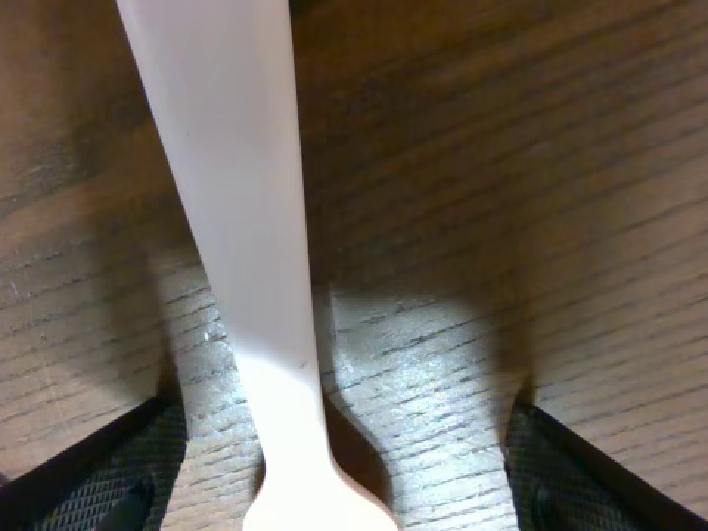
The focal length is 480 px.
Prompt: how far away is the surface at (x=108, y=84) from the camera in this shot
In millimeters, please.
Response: ~69 millimeters

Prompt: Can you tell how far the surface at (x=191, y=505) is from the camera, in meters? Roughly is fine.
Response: ~0.11 meters

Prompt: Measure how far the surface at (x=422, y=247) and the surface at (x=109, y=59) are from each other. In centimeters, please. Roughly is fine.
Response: ~6 centimeters

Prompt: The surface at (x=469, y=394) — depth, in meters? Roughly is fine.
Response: ~0.09 meters

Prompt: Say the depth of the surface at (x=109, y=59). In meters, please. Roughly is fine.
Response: ~0.07 meters

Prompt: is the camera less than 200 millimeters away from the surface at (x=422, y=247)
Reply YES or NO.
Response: YES

